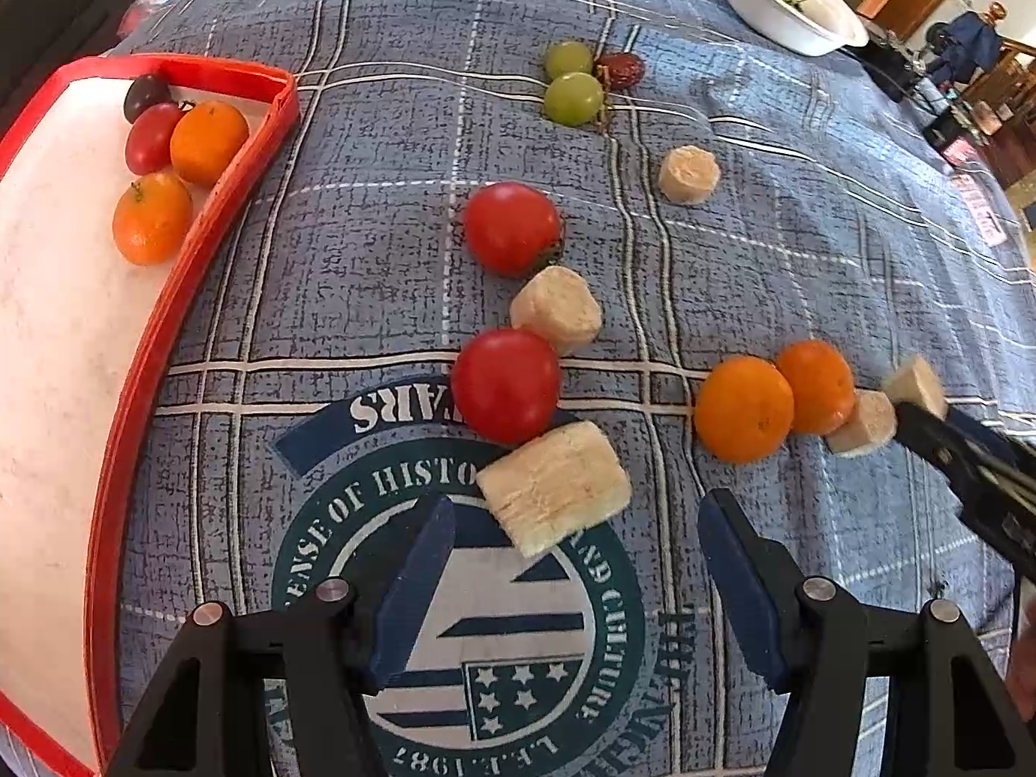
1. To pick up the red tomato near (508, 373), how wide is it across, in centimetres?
My estimate is 3.1 cm.
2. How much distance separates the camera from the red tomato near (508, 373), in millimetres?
Roughly 125 mm from the viewpoint.
